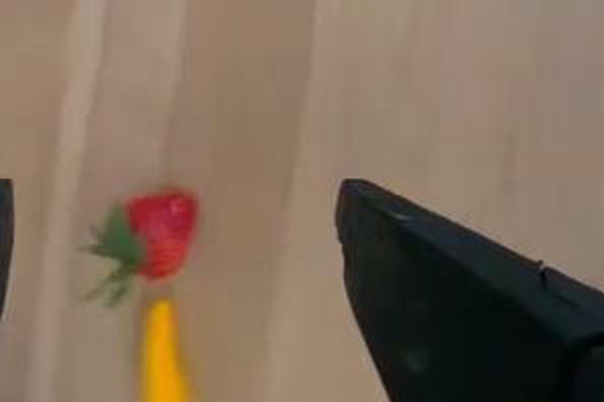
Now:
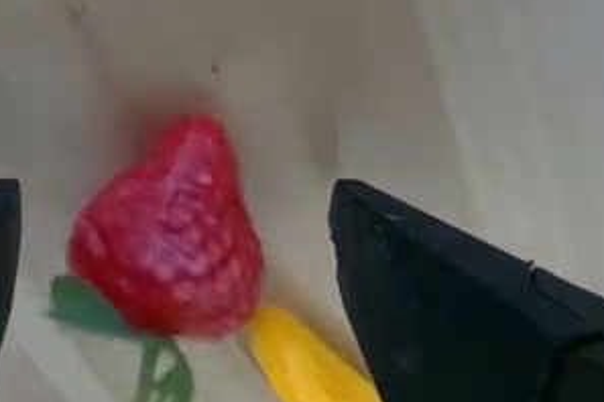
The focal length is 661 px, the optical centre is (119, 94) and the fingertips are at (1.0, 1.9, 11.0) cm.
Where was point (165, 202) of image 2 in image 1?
[170, 214]
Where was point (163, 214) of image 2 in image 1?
[166, 219]
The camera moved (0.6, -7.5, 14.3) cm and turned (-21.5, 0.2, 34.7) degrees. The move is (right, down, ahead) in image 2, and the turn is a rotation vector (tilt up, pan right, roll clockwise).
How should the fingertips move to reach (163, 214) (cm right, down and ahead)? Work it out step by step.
Same point in image 1: (166, 219)
Lens distortion: small
Corrected for the turn = (166, 219) rotated by (21.5, -0.2, -34.7) degrees = (153, -66)
Disparity in y = -66 - 214 = -280 px
Pixels from centre = -66 - 94 = -160 px
Depth = (focal length · move down - pixels from centre · move ahead) / disparity = (661 · (-7.5) - (-160) · 14.3) / (-280) = (-4957.5 - (-2288)) / (-280) = -2669.5 / (-280) = 9.5 cm
Right of the camera = (x - centre x) · depth / focal length = (163 - 119) · 9.5 / 661 = 0.6 cm
Down from the camera = (y - centre y) · depth / focal length = (214 - 94) · 9.5 / 661 = 1.7 cm
Offset = (right, down, depth) - fingertips = (0.6, 1.7, 9.5) - (1.0, 1.9, 11.0) = (-0.4, -0.2, -1.5) cm
Between the fingers? yes
